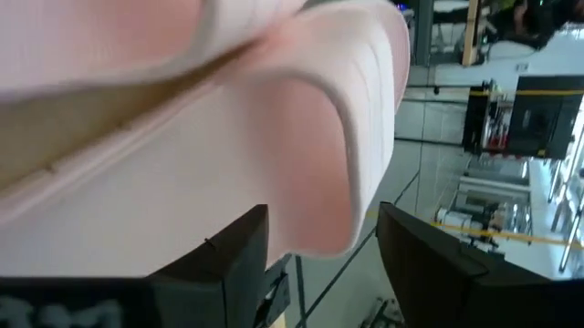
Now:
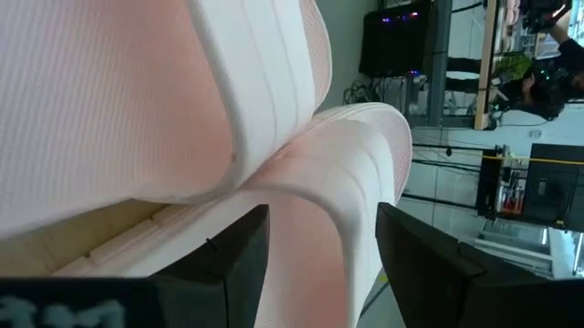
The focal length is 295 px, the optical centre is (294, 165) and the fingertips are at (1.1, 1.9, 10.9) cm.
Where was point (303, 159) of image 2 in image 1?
[295, 44]
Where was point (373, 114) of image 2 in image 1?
[372, 7]
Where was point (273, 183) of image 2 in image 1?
[263, 68]
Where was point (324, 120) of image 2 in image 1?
[315, 11]
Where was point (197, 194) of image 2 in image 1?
[157, 65]
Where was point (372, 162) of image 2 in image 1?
[373, 52]
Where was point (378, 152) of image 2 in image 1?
[378, 43]
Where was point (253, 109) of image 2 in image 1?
out of view
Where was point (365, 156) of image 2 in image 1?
[365, 44]
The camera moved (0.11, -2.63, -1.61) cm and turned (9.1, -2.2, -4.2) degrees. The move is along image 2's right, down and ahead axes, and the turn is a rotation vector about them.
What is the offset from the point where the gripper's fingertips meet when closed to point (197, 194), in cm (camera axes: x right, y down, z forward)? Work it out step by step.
Same point in image 1: (157, 65)
Lens distortion: small
Corrected for the turn = (157, 65) rotated by (-9.1, 2.2, 4.2) degrees = (181, 107)
Disparity in y = 107 - 194 = -87 px
Pixels from centre = 107 - 165 = -58 px
Depth = (focal length × move down - pixels from centre × move ahead) / disparity = (295 × (-2.63) - (-58) × (-1.61)) / (-87) = (-775.85 - 93.38) / (-87) = -869.23 / (-87) = 10.0 cm
Right of the camera = (x - centre x) × depth / focal length = (197 - 294) × 10.0 / 295 = -3.3 cm
Down from the camera = (y - centre y) × depth / focal length = (194 - 165) × 10.0 / 295 = 1.0 cm
Offset = (right, down, depth) - fingertips = (-3.3, 1.0, 10.0) - (1.1, 1.9, 10.9) = (-4.4, -0.9, -0.9) cm
Would closing now pinch that exact spot? maybe
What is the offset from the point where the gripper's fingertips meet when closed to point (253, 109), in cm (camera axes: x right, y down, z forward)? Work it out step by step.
Same point in image 1: out of view, so can't triangulate
Estimated depth ≈ 9.2 cm
Right of the camera = (x - centre x) × depth / focal length = (253 - 294) × 9.2 / 295 = -1.3 cm
Down from the camera = (y - centre y) × depth / focal length = (109 - 165) × 9.2 / 295 = -1.7 cm
Offset = (right, down, depth) - fingertips = (-1.3, -1.7, 9.2) - (1.1, 1.9, 10.9) = (-2.4, -3.6, -1.7) cm
Would closing now pinch that exact spot? no
